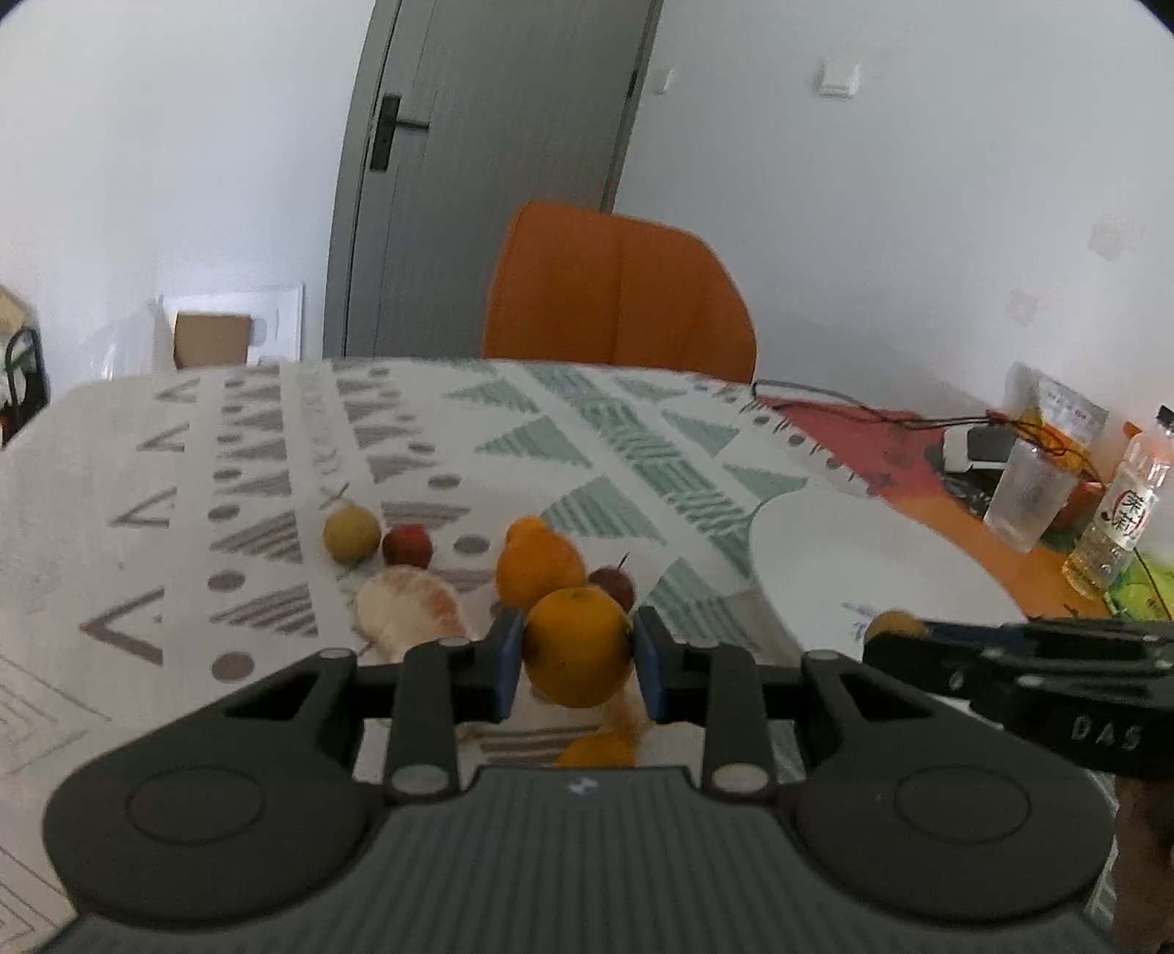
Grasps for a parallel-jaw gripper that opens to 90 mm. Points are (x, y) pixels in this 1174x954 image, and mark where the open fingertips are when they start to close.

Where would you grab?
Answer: [[302, 575], [388, 510]]

